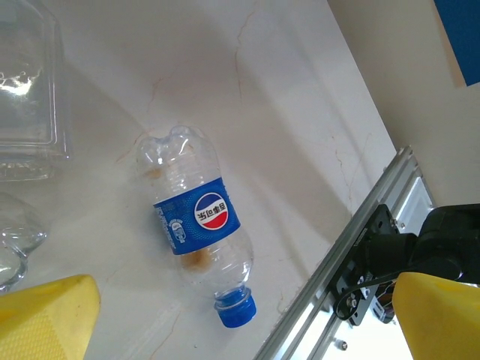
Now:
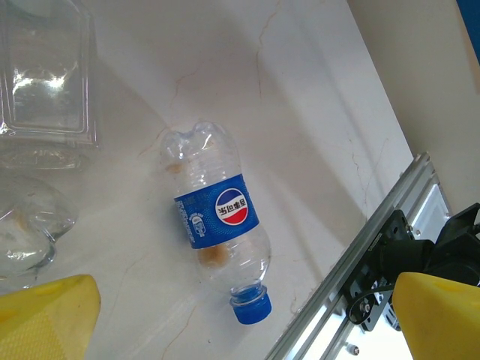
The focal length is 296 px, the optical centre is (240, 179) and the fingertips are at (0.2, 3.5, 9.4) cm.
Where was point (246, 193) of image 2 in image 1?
[226, 197]
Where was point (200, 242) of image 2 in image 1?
[181, 248]
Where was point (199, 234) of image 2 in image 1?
[179, 240]
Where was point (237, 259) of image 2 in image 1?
[219, 263]
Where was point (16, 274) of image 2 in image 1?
out of view
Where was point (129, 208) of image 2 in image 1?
[107, 217]
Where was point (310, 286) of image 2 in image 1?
[297, 284]
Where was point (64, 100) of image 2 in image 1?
[30, 111]
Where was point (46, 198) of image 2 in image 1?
[15, 213]
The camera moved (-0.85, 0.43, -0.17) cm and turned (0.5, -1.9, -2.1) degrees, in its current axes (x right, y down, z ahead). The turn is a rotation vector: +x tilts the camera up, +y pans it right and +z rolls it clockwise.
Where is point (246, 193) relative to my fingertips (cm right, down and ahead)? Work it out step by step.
Same point in image 1: (226, 197)
Lens distortion: small
Corrected for the turn = (226, 197) rotated by (-0.5, 1.9, 2.1) degrees = (235, 199)
Parallax in x = 235 − 246 = -11 px
Pixels from centre = 235 − 240 = -5 px
Depth = (focal length × move right − pixels from centre × move ahead) ÷ parallax = (296 × (-0.85) − (-5) × (-0.17)) ÷ (-11) = (-251.6 − 0.85) ÷ (-11) = -252.45 ÷ (-11) = 22.9 cm
Right of the camera = (x − centre x) × depth ÷ focal length = (246 − 240) × 22.9 ÷ 296 = 0.5 cm
Down from the camera = (y − centre y) × depth ÷ focal length = (193 − 179) × 22.9 ÷ 296 = 1.1 cm
From the fingertips = (right, down, depth) − fingertips = (0.5, 1.1, 22.9) − (0.2, 3.5, 9.4) = (0.3, -2.4, 13.5) cm
If I closed now, would that point be between the fingertips? no
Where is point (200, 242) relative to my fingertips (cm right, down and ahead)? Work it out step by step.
Same point in image 1: (181, 248)
Lens distortion: small, but there's too little parallax to triangulate reliably
Estimated depth ≈ 21.3 cm
Right of the camera = (x − centre x) × depth ÷ focal length = (200 − 240) × 21.3 ÷ 296 = -2.9 cm
Down from the camera = (y − centre y) × depth ÷ focal length = (242 − 179) × 21.3 ÷ 296 = 4.5 cm
From the fingertips = (right, down, depth) − fingertips = (-2.9, 4.5, 21.3) − (0.2, 3.5, 9.4) = (-3.1, 1.0, 11.9) cm
If I closed now, would that point be between the fingertips? no
